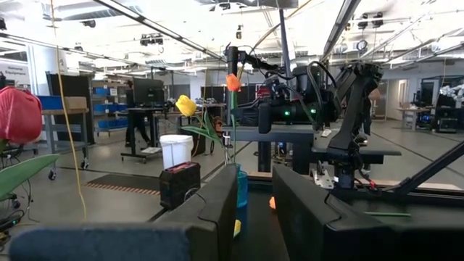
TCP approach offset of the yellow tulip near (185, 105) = 0.40 m
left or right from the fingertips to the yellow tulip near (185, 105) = Left
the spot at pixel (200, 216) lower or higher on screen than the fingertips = Lower
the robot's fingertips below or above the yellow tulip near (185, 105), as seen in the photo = Below
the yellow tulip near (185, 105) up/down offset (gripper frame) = Down: 0.06 m
